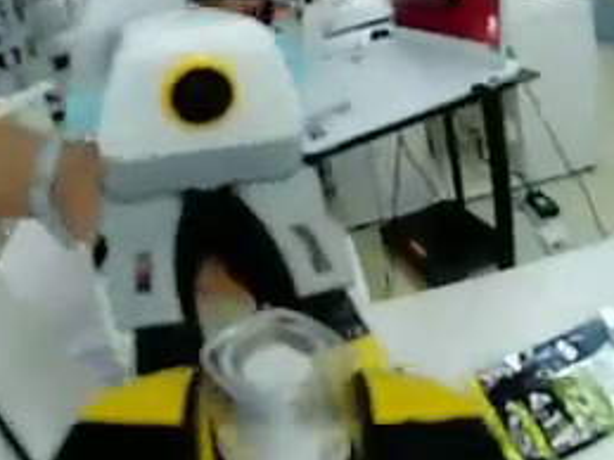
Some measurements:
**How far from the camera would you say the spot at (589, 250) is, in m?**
0.49m

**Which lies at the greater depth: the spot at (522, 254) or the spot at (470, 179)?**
the spot at (470, 179)

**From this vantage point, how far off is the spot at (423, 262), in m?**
1.67m

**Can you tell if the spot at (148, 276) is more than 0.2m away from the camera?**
no

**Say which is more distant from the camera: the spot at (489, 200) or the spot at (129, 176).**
the spot at (489, 200)

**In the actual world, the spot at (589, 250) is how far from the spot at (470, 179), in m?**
1.67m

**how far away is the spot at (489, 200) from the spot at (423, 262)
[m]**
0.54m

